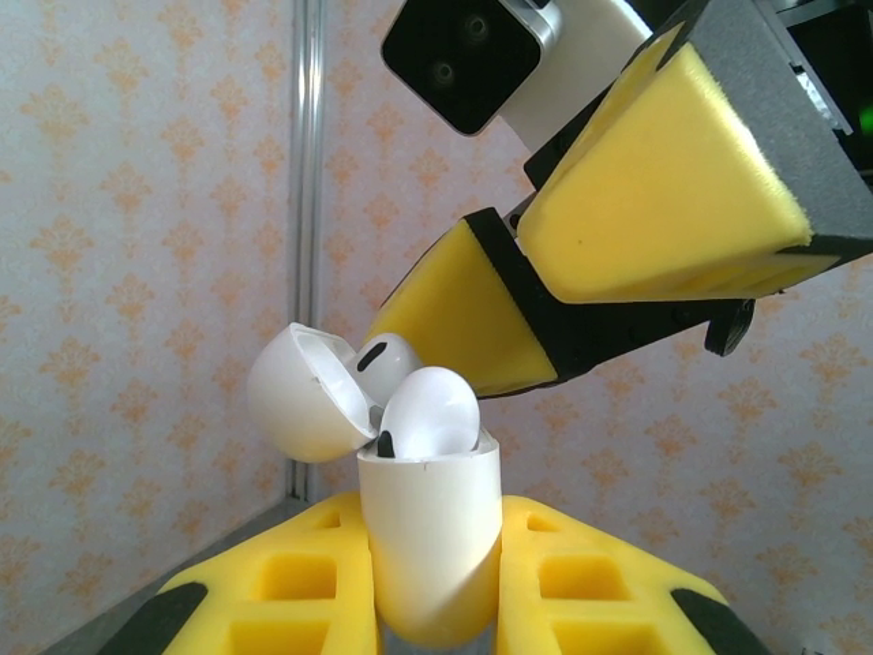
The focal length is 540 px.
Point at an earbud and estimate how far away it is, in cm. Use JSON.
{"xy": [431, 412], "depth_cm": 7.9}
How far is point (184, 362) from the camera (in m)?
0.685
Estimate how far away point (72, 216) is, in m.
0.537
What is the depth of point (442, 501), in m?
0.072
